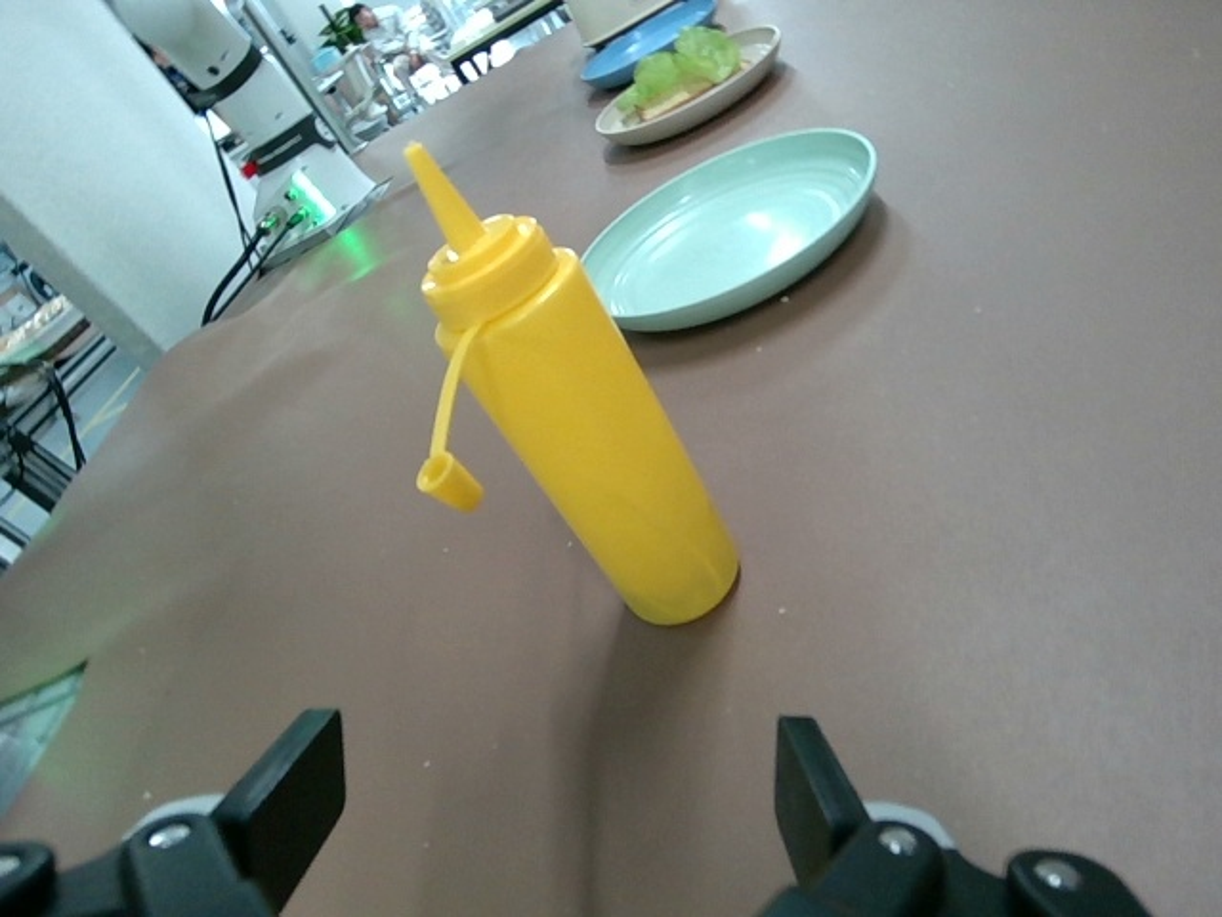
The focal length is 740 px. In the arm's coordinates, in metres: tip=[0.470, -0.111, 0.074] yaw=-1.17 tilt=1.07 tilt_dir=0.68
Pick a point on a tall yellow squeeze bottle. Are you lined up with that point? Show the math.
Tall yellow squeeze bottle: at (527, 335)
Where the gripper would land, going straight down: (701, 858)
Offset right in the picture ≈ 0.014 m (measured in the arm's xy plane; from this camera angle, the point appears left of the landing spot)
Offset up in the picture ≈ 0.084 m
Picture right, in the arm's axes = (cos(yaw), sin(yaw)) = (cos(-1.17), sin(-1.17)) = (0.390, -0.921)
Picture up, in the arm's axes = (-sin(yaw), cos(yaw)) = (0.921, 0.390)
Move = offset right · picture right + offset up · picture up = 0.014 · (0.390, -0.921) + 0.084 · (0.921, 0.390) = (0.083, 0.020) m
Goal = tip + move = (0.470, -0.111) + (0.083, 0.020) = (0.553, -0.091) m
Length of the move = √(0.083² + 0.020²) = 0.085 m
Lined up (within 0.02 m)? 0.085 ≥ 0.02, so no
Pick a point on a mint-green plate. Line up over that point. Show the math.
Mint-green plate: at (749, 220)
Where the gripper would land, going straight down: (701, 858)
Offset right in the picture ≈ 0.078 m
Offset up in the picture ≈ 0.376 m
Picture right, in the arm's axes = (cos(yaw), sin(yaw)) = (cos(-1.17), sin(-1.17)) = (0.390, -0.921)
Picture up, in the arm's axes = (-sin(yaw), cos(yaw)) = (0.921, 0.390)
Move = offset right · picture right + offset up · picture up = 0.078 · (0.390, -0.921) + 0.376 · (0.921, 0.390) = (0.377, 0.075) m
Goal = tip + move = (0.470, -0.111) + (0.377, 0.075) = (0.847, -0.036) m
Length of the move = √(0.377² + 0.075²) = 0.384 m
Lined up before the move (within 0.02 m)? 0.384 ≥ 0.02, so no
